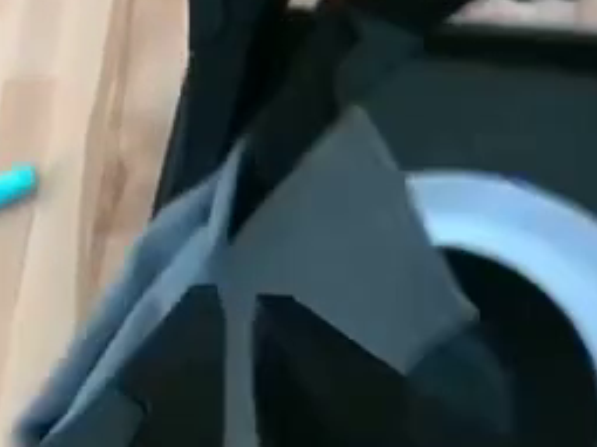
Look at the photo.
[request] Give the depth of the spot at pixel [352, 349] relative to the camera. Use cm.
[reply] Roughly 8.7 cm.
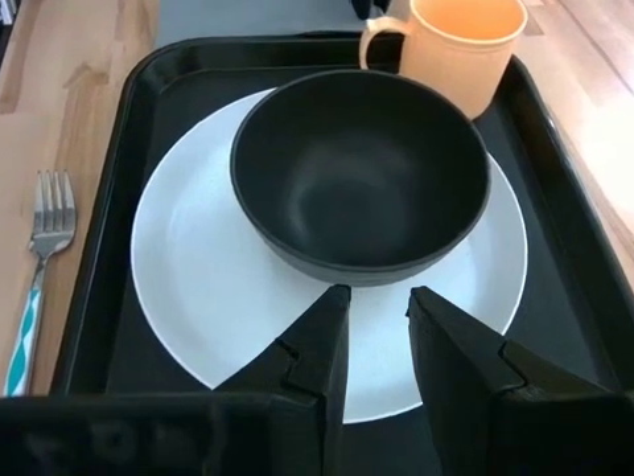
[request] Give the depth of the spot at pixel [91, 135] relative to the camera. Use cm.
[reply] Roughly 36.7 cm.
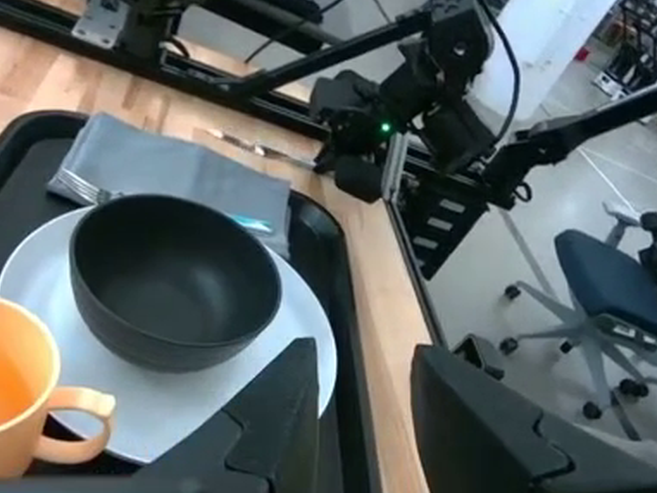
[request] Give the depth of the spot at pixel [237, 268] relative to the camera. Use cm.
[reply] Roughly 45.8 cm.
